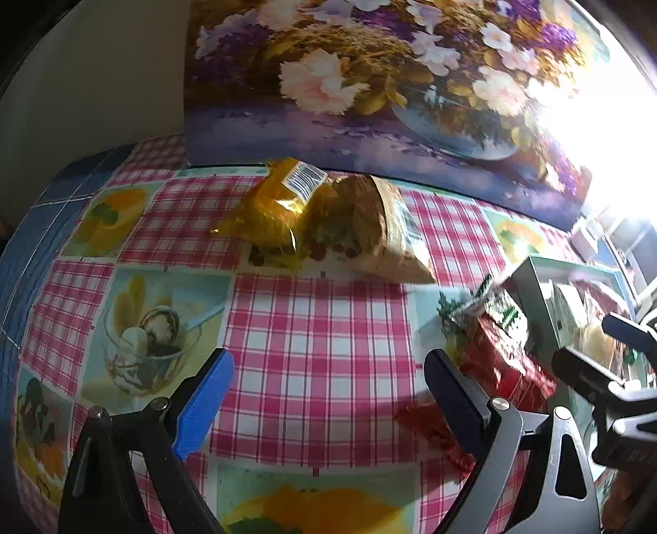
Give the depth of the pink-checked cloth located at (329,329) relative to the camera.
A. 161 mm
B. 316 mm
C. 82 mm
A.
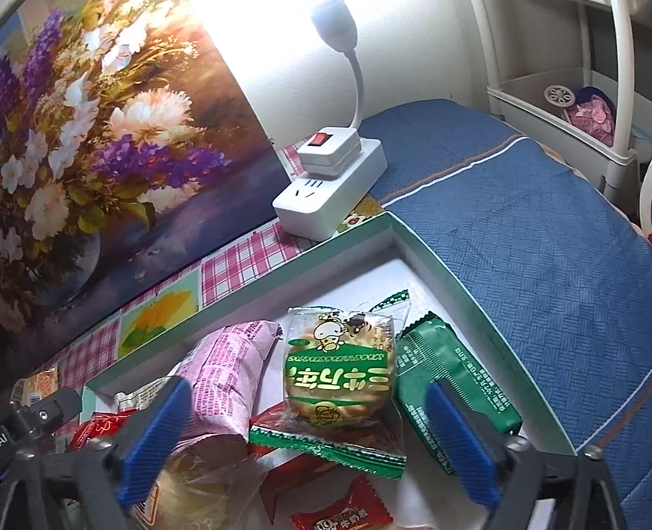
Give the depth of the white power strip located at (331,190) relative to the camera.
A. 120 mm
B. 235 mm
B.
